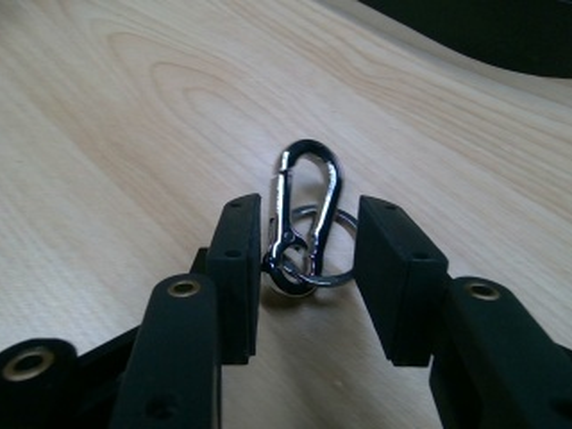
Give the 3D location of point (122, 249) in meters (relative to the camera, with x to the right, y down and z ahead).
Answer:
(-0.051, 0.011, 0.120)

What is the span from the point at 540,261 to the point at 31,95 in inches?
7.59

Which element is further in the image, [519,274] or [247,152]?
[247,152]

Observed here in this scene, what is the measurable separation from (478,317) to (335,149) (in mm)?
88

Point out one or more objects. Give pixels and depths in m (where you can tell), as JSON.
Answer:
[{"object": "metal carabiner", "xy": [304, 202], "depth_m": 0.115}, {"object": "wooden table", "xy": [40, 134], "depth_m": 0.142}, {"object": "key ring", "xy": [319, 245]}, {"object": "black tray", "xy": [524, 31], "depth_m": 0.146}]

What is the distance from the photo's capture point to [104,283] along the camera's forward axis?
11.5 centimetres

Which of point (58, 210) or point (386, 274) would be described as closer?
point (386, 274)

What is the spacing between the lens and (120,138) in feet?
0.463

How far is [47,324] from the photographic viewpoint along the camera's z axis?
0.357 ft

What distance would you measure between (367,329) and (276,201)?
44mm

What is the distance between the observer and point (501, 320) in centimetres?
6.2

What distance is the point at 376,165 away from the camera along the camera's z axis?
0.137 metres

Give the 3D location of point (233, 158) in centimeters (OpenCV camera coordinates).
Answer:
(-1.9, -2.0, 13.8)

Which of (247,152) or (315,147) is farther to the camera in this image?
(247,152)

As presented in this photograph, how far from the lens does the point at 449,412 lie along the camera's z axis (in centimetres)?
6.6

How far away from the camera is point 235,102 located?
15.0 centimetres

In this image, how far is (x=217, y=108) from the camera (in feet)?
0.488

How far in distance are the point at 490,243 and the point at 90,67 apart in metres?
0.166
